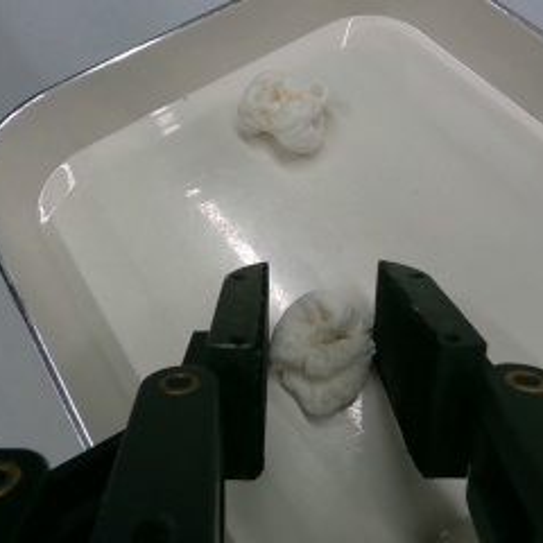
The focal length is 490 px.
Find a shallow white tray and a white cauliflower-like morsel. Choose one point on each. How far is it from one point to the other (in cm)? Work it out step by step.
Shallow white tray: pixel (501, 175), depth ≈ 13.3 cm
White cauliflower-like morsel: pixel (281, 105), depth ≈ 13.3 cm
Difference across the image ≈ 6.2 cm
Depth difference = 13.3 − 13.3 = 0.0 cm
Straight-line distance = √(difference across the image² + depth difference²) = √(6.2² + 0.0²) = 6.2 cm
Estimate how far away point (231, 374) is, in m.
0.07
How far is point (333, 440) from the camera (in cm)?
10.3
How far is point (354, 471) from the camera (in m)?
0.10
